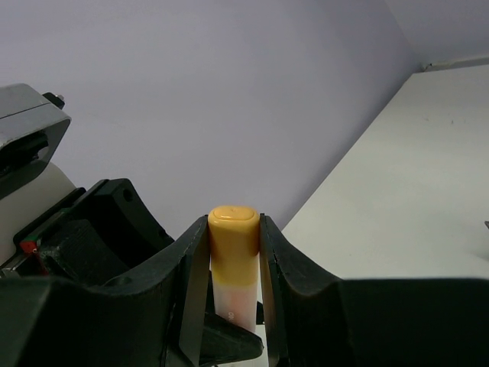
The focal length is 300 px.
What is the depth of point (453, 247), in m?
0.371
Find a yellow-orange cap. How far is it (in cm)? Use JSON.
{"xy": [233, 225], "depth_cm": 12.7}
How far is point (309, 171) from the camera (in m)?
0.683
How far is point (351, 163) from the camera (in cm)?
62.3
